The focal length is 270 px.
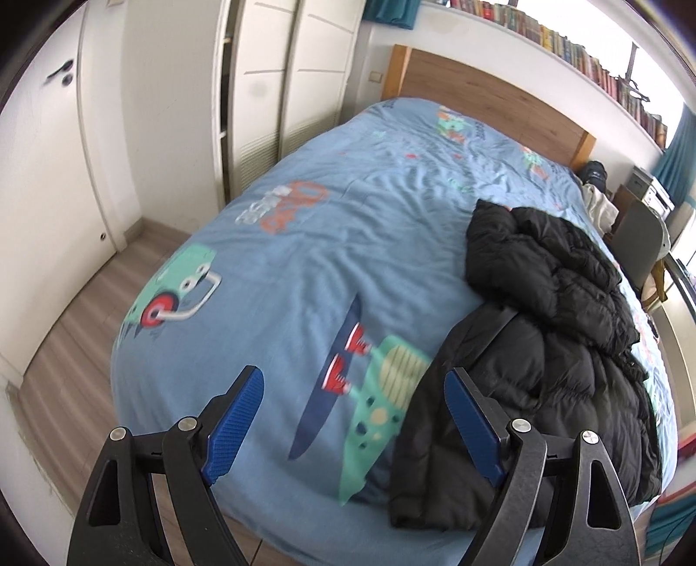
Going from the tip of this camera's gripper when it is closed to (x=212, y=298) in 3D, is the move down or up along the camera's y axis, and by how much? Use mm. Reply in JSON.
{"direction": "up", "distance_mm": 32}

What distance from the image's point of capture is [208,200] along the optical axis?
0.798m

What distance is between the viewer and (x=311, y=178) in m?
0.562

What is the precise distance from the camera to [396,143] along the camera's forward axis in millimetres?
869

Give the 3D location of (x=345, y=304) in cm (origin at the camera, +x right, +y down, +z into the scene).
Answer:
(-1.1, 1.2, 36.3)

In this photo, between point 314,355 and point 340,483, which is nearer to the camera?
point 340,483

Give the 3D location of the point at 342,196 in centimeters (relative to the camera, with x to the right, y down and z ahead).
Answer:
(-2.2, -20.5, 52.7)

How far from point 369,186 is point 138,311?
0.520m

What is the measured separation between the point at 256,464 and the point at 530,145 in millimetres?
2089

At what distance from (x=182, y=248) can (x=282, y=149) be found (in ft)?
3.083

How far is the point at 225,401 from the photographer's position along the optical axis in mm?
83

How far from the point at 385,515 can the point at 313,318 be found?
25.4 cm

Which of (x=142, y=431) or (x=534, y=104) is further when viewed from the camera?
(x=534, y=104)

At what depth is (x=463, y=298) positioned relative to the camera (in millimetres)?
390

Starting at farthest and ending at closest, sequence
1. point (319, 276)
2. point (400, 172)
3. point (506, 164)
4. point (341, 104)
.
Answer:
point (341, 104) → point (506, 164) → point (400, 172) → point (319, 276)

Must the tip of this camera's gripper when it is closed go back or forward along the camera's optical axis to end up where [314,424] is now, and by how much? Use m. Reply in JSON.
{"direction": "forward", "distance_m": 0.123}

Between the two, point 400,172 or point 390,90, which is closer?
point 400,172

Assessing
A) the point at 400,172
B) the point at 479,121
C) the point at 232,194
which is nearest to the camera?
the point at 400,172

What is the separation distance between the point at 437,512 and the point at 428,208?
549 mm

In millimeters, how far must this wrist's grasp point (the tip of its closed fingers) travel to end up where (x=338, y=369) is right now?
179

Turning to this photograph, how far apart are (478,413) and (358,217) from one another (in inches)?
17.85

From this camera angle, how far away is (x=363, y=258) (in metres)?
0.417

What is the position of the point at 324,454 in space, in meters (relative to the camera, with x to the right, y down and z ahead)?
(-0.029, 0.160, 0.236)

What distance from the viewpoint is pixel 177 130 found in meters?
0.608

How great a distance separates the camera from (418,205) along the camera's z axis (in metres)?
0.553

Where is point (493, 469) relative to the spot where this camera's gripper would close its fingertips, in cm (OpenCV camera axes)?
(4.2, 1.7, -7.2)

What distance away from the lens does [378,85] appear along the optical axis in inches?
57.78
